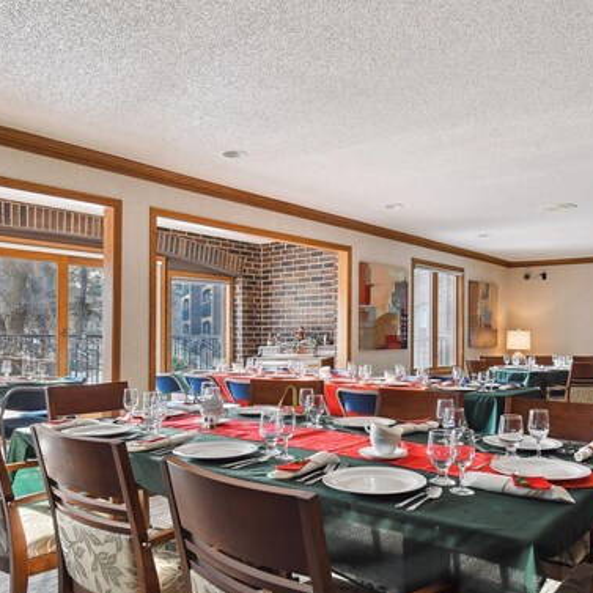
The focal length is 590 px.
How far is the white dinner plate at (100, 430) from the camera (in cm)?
231.8
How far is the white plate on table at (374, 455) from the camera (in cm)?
190.7
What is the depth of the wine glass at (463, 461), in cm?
154.2
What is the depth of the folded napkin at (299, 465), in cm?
171.1
